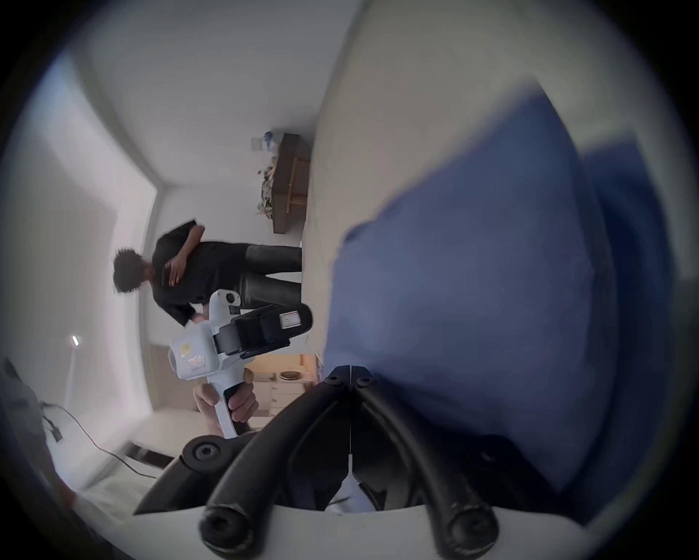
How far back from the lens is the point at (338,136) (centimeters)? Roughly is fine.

43

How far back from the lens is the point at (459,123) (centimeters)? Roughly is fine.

9

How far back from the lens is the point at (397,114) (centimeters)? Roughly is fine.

17

